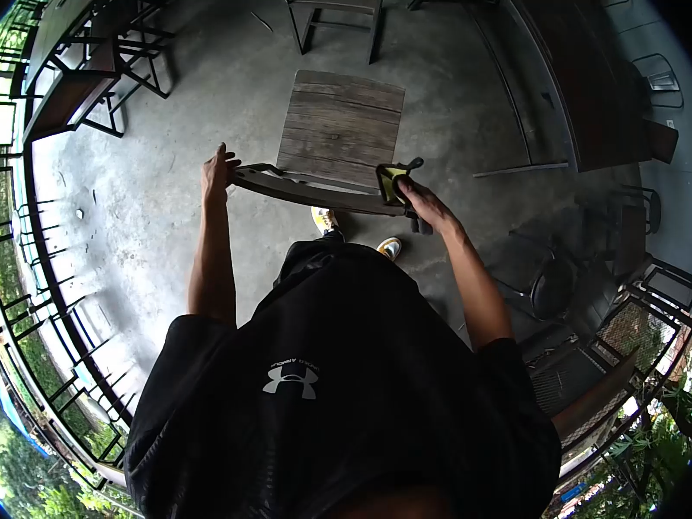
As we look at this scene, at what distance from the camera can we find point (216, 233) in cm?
38.4

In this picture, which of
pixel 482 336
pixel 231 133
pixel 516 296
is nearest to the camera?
pixel 482 336

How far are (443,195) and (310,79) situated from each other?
86.5 cm

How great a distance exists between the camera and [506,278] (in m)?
1.33

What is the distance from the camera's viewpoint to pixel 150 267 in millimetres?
1400

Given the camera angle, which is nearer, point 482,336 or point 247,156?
point 482,336

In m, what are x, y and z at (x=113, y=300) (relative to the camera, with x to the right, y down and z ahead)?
(-1.820, 0.324, 1.480)

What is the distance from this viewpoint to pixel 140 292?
1.47 m

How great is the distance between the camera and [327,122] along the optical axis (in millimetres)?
814

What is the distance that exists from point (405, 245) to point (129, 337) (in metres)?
2.17

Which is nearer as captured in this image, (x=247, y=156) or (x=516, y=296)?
(x=516, y=296)

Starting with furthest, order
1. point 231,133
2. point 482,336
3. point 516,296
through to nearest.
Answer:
point 231,133
point 516,296
point 482,336

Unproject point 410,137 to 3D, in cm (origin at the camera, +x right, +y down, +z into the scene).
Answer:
(33.1, -61.8, 122.7)

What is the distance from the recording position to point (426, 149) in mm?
1230

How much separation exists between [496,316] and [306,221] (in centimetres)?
109.3

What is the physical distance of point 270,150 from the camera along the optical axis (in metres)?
1.28

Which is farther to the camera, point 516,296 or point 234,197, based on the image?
point 234,197

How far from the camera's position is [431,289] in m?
1.45

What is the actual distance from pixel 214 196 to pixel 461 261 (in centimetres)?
41.7

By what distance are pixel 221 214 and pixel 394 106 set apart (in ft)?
2.31

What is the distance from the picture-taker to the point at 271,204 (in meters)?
1.32

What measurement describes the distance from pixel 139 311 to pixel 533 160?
2765 mm

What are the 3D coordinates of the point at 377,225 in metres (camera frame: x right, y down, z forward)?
(0.160, -0.172, 1.332)
